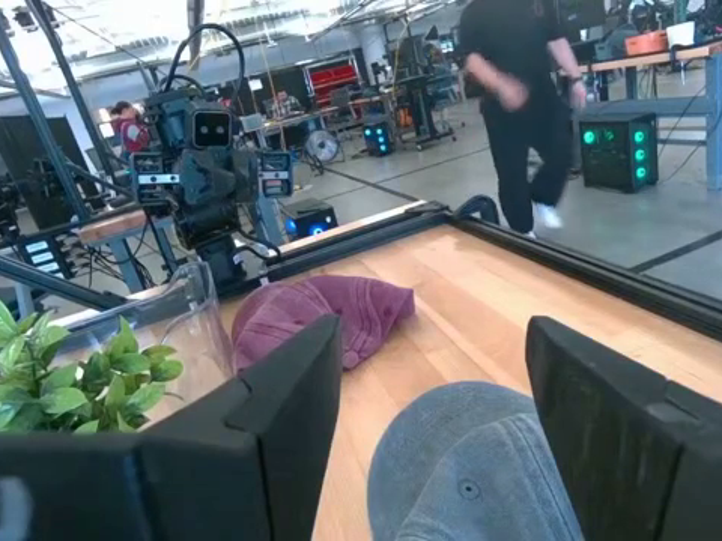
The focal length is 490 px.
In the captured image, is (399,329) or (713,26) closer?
(399,329)

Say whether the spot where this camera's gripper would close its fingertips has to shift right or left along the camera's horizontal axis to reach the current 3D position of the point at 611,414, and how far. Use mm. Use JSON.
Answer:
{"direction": "right", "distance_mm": 21}

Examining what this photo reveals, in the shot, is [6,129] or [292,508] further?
[6,129]

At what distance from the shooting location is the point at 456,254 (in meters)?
0.67

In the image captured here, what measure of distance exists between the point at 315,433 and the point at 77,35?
529.7 centimetres

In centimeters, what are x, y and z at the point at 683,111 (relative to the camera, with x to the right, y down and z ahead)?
(216.9, -106.7, 315.5)

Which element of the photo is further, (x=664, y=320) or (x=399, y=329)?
(x=399, y=329)

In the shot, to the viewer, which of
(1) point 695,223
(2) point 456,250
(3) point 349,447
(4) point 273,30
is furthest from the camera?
(4) point 273,30

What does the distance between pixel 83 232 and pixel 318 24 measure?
3786 mm

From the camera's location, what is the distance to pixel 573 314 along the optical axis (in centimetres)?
45.0

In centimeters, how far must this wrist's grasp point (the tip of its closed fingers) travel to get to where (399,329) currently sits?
41.3

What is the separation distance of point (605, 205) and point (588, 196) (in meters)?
0.27

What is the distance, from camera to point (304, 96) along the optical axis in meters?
4.97

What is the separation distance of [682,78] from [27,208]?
4.00 meters

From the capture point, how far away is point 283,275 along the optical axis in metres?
0.77

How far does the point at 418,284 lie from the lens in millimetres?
612

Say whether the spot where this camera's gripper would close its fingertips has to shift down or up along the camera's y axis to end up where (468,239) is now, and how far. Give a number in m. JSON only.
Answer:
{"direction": "up", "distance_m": 0.064}

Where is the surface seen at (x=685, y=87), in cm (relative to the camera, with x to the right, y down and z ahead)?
(230.0, -129.7, 332.7)

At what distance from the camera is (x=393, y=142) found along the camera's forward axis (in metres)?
5.27

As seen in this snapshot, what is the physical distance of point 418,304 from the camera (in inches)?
22.14

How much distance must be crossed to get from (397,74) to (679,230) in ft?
10.93

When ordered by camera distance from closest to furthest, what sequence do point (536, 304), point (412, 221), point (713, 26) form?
point (536, 304) → point (412, 221) → point (713, 26)

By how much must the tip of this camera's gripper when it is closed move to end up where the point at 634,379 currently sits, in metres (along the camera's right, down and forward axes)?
(0.025, -0.002, -0.036)

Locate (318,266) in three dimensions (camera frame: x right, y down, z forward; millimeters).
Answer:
(-66, -6, 775)

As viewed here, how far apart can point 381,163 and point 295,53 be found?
1.37 m

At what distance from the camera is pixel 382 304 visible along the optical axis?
509mm

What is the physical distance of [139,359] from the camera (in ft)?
1.08
